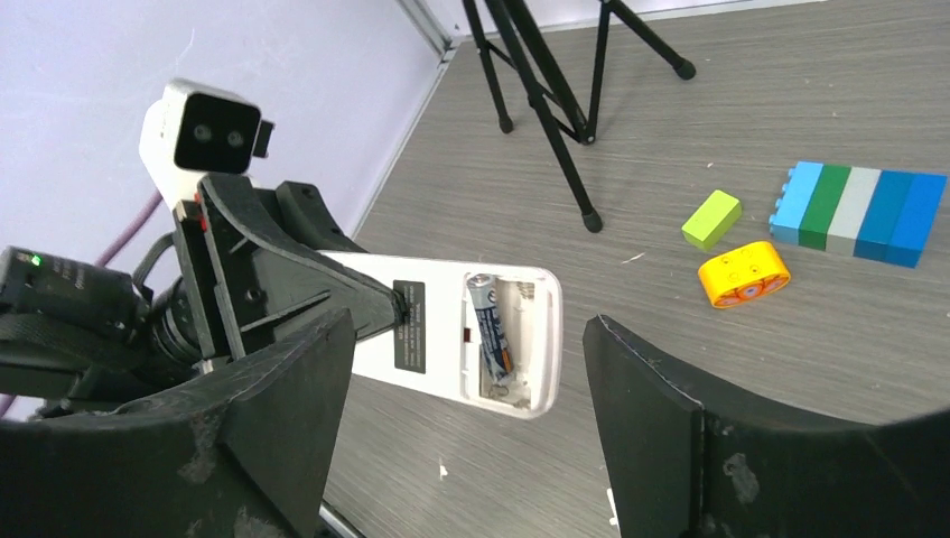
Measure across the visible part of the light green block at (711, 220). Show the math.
Actual size: about 5.5 cm
Edges: (692, 243), (733, 197)
Size in the image = sqrt((733 - 692)^2 + (243 - 197)^2) = 62 px
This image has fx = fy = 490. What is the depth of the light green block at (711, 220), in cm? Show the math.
Distance from the camera = focal length * actual size / size in the image = 490 * 5.5 / 62 = 43.5 cm
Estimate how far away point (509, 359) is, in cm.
17.4
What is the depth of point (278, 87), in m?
0.686
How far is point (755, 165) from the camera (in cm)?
46.7
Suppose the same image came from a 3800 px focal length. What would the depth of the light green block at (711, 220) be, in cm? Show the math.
Distance from the camera = focal length * actual size / size in the image = 3800 * 5.5 / 62 = 337.1 cm
